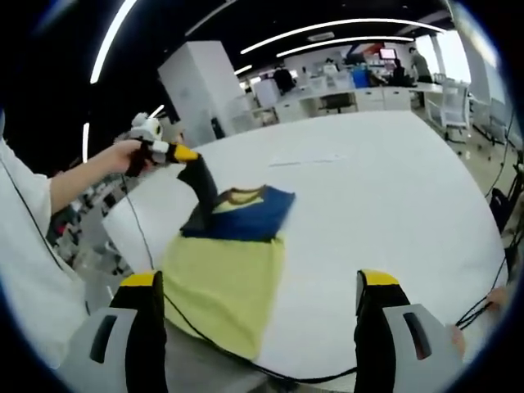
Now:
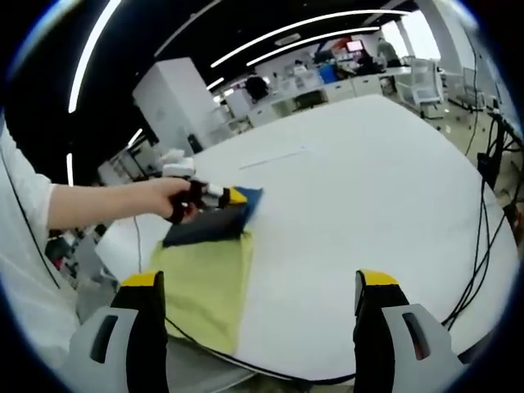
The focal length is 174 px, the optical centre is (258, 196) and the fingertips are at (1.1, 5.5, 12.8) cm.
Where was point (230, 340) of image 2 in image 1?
[254, 345]
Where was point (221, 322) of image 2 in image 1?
[245, 326]
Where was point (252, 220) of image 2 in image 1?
[284, 226]
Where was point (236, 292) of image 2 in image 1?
[263, 298]
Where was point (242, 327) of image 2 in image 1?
[267, 333]
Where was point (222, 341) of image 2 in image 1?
[245, 345]
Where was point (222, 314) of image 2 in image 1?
[247, 319]
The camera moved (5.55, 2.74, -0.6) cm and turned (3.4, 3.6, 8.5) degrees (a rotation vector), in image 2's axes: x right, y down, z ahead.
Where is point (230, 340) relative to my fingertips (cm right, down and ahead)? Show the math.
In image 1: (254, 345)
Lens distortion: too large to triangulate
Estimated depth ≈ 18.1 cm
Right of the camera ≈ -4.0 cm
Down from the camera ≈ 20.3 cm
From the fingertips = (right, down, depth) − fingertips = (-4.0, 20.3, 18.1) − (1.1, 5.5, 12.8) = (-5.1, 14.8, 5.3) cm
Would closing now pinch that exact spot? no
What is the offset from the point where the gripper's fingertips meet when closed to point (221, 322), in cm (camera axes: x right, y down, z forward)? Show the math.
In image 1: (245, 326)
Lens distortion: too large to triangulate
Estimated depth ≈ 21.2 cm
Right of the camera ≈ -5.7 cm
Down from the camera ≈ 19.2 cm
From the fingertips = (right, down, depth) − fingertips = (-5.7, 19.2, 21.2) − (1.1, 5.5, 12.8) = (-6.8, 13.7, 8.4) cm
Would closing now pinch that exact spot? no
